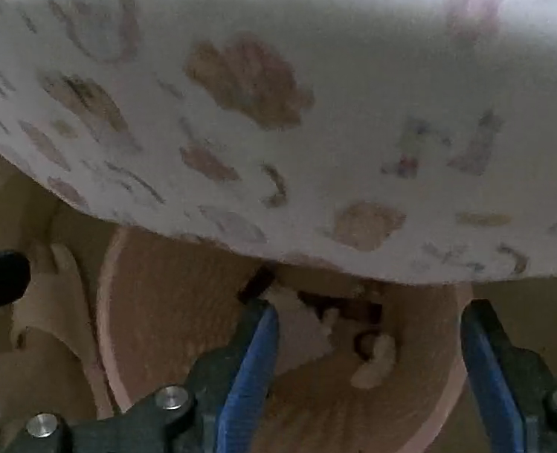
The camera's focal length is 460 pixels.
the surface at (331, 148) range from camera: 0.12 meters
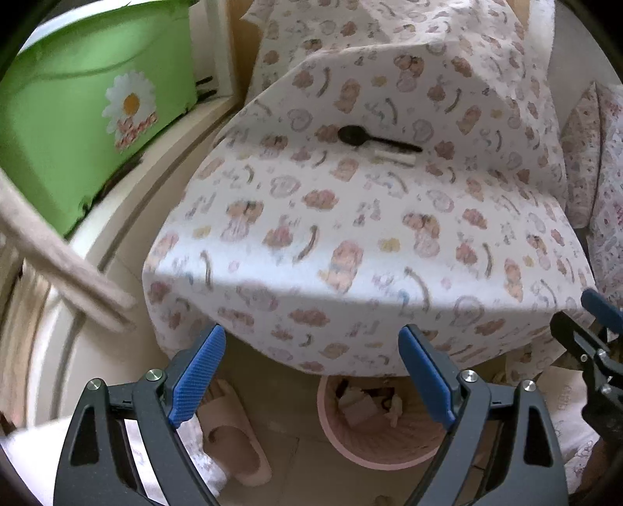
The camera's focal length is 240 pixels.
the surface at (184, 85) range from camera: 0.32 meters
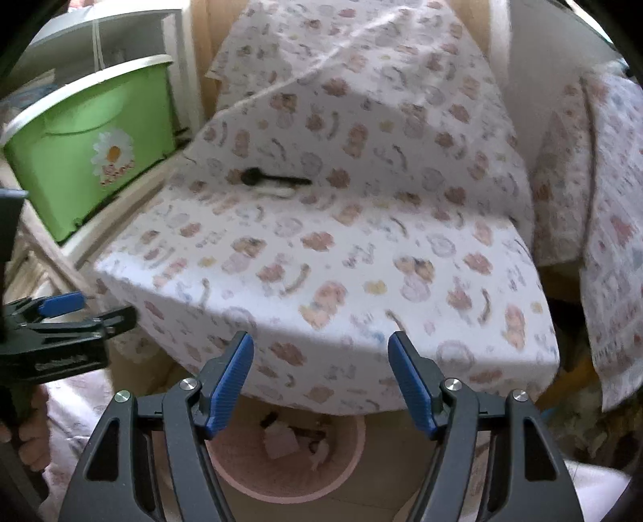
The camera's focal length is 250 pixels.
the surface at (440, 253) range from camera: 0.23 meters
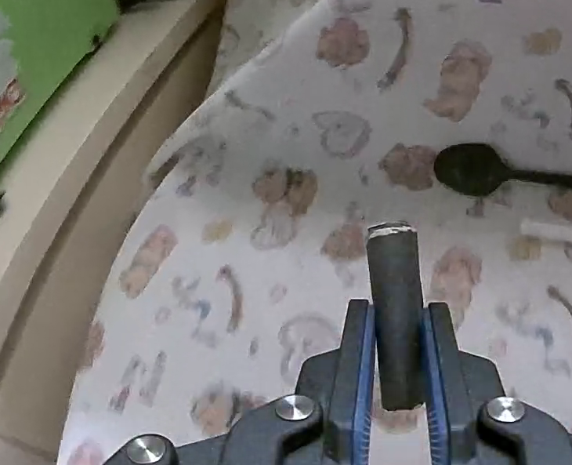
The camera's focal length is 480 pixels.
the surface at (345, 125) range from camera: 0.26 meters
